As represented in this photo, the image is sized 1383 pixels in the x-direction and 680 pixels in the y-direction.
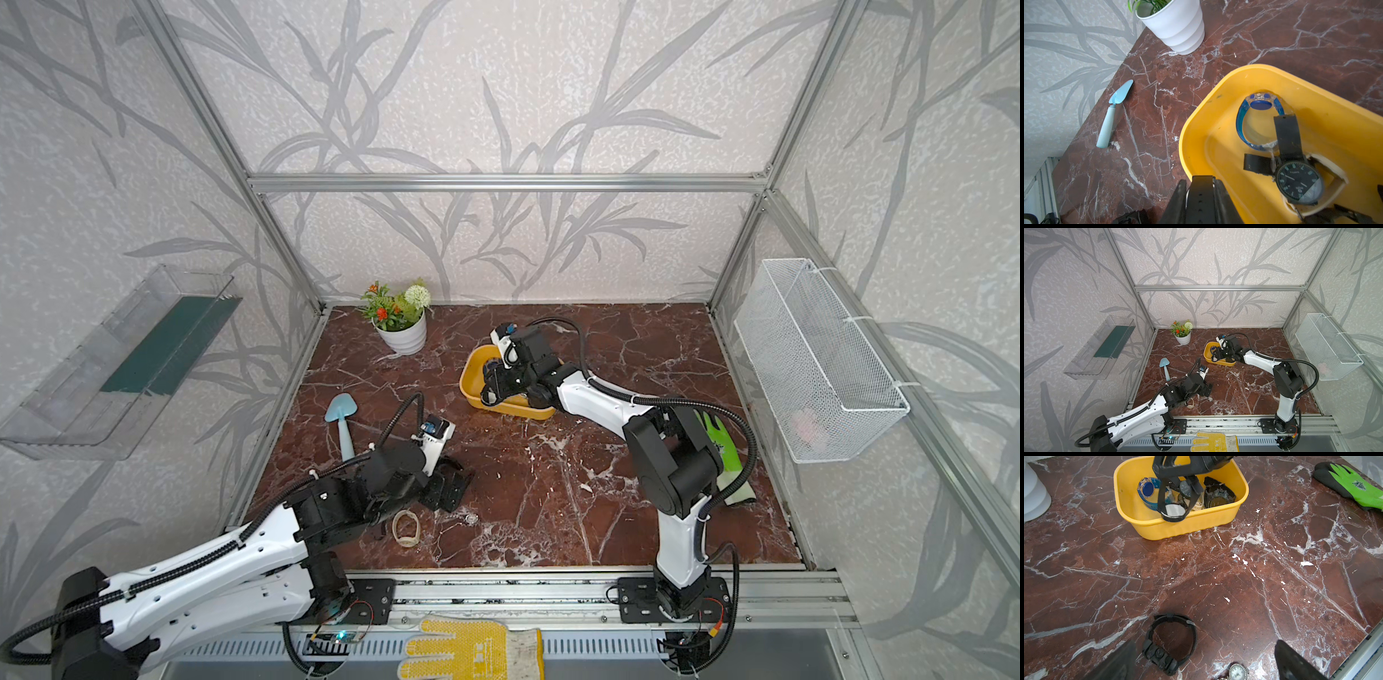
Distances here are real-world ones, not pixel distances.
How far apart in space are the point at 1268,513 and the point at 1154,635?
1.149ft

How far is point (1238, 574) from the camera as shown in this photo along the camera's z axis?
0.883ft

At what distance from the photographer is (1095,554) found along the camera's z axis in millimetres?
270

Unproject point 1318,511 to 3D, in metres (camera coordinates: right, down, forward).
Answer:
(0.295, -0.136, 0.349)

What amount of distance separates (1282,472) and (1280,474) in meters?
0.01

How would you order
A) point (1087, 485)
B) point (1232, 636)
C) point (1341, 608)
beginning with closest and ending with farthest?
point (1232, 636) < point (1341, 608) < point (1087, 485)

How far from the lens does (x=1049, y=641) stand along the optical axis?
21.0 cm

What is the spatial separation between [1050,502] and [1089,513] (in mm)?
89

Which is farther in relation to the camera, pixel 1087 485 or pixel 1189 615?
pixel 1087 485

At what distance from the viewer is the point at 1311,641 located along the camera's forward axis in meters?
0.23

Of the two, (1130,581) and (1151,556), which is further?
(1151,556)

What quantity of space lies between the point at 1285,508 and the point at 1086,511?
466mm

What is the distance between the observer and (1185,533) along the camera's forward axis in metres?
0.29

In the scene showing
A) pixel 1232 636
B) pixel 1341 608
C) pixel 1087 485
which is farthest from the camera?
pixel 1087 485

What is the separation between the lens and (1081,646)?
0.687 feet

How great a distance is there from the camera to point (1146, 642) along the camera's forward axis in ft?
0.59

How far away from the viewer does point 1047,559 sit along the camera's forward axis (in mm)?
261

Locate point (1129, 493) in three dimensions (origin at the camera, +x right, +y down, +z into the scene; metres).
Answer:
(-0.157, -0.148, 0.297)

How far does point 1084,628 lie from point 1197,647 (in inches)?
7.15

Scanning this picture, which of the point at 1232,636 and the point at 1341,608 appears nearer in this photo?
the point at 1232,636

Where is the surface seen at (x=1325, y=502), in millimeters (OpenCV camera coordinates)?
(328, -163, 363)

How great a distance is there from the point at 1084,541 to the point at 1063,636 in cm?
16.4

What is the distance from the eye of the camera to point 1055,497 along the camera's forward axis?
1.044ft
